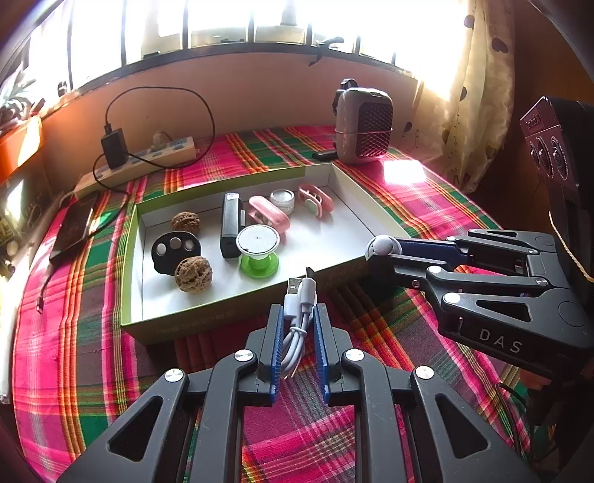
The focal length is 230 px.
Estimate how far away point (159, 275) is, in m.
0.180
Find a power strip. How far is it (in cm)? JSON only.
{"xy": [178, 151], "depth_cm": 32.7}
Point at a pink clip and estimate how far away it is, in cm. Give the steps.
Position in the image: (263, 212)
Edge pixels: (248, 200), (286, 230)
Apparent size = √((286 - 248)² + (230 - 200)²) = 48 px
Actual size ≈ 4.8 cm
Distance from the camera = focal length · actual size / apparent size = 230 · 4.8 / 48 = 23.0 cm
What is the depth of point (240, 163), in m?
0.343
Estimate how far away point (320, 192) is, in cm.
25.2
